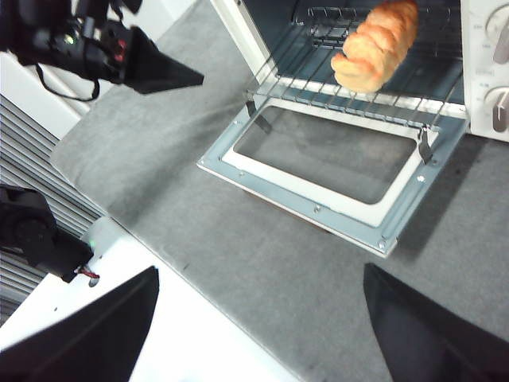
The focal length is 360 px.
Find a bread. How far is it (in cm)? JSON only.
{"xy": [377, 48], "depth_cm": 34.8}
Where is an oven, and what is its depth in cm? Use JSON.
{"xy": [347, 159], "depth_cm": 44.4}
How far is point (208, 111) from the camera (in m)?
0.631
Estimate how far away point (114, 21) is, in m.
0.374
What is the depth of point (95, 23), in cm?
37.1
